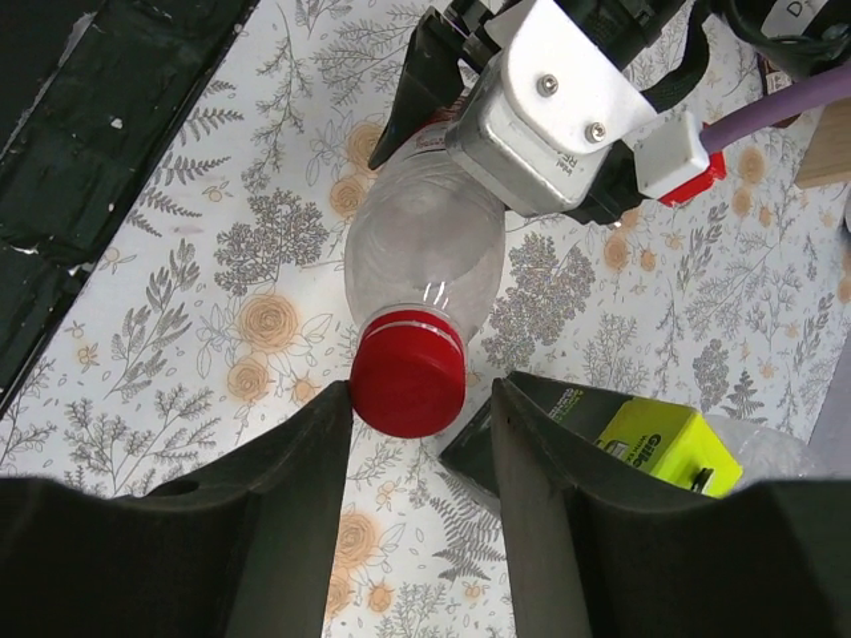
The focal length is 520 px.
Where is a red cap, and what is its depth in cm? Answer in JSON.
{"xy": [408, 375], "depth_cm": 13.2}
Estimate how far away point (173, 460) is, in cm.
34.1
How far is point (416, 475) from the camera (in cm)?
40.8
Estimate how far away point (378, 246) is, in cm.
17.3
